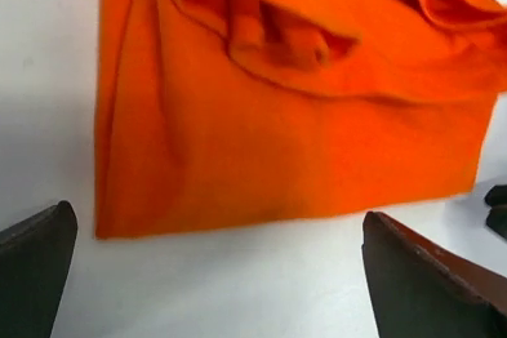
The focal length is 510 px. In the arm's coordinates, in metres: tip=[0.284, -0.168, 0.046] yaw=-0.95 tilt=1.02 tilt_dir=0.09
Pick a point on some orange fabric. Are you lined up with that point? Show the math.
Orange fabric: at (308, 53)
Spot straight below the gripper: (178, 210)
Offset right in the image: about 0.034 m
Offset up in the image: about 0.052 m
Image right, in the arm's axes = (cos(yaw), sin(yaw)) = (cos(-0.95), sin(-0.95)) = (0.582, -0.813)
Image up, in the arm's axes = (-sin(yaw), cos(yaw)) = (0.813, 0.582)
Move = offset right * image right + offset up * image up = 0.034 * (0.582, -0.813) + 0.052 * (0.813, 0.582) = (0.062, 0.003) m
New position = tip + move = (0.284, -0.168) + (0.062, 0.003) = (0.346, -0.165) m
Distance to move = sqrt(0.062^2 + 0.003^2) = 0.062 m
Lined up (within 0.02 m)? 0.062 >= 0.02, so no
